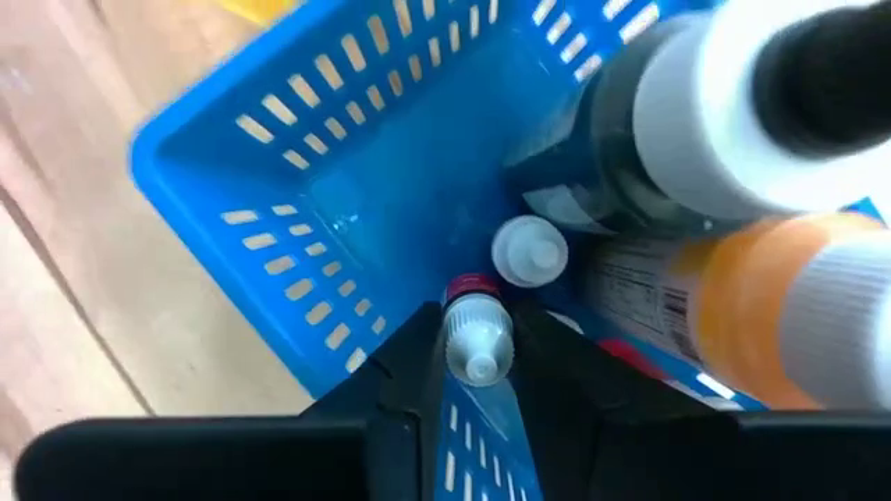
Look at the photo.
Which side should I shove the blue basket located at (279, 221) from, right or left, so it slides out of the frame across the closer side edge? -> right
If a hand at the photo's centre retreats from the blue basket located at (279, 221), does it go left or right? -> right
